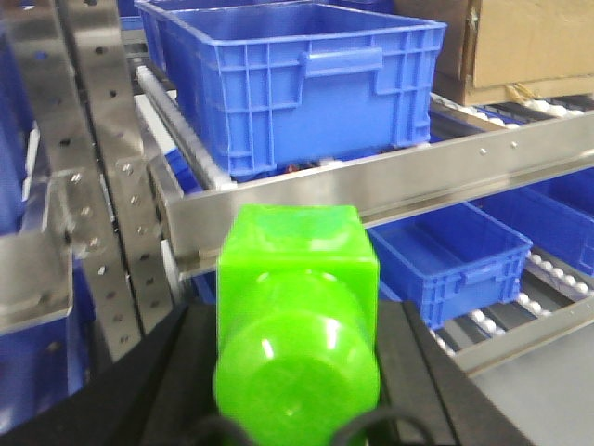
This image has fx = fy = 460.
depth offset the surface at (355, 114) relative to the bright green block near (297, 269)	52.6 centimetres
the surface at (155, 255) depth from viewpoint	63.1 centimetres
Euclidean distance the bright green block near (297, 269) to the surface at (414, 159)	57.0 centimetres
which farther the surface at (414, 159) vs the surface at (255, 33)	The surface at (255, 33)
